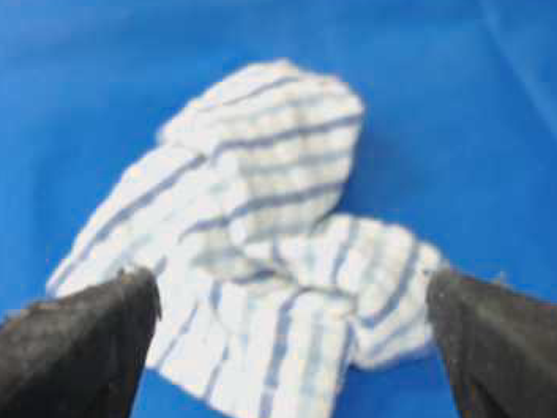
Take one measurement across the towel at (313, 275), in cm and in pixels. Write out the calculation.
True size ≈ 14.2 cm
Endpoints: (149, 151), (416, 353)
Apparent size = √((416 - 149)² + (353 - 151)²) = 335 px
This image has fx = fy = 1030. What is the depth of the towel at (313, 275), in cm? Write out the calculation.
Depth = focal length × true size / apparent size = 1030 × 14.2 / 335 = 43.7 cm
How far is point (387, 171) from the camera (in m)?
0.487
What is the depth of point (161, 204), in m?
0.422
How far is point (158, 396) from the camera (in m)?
0.396
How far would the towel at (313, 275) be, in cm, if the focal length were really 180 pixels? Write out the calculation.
Depth = focal length × true size / apparent size = 180 × 14.2 / 335 = 7.6 cm
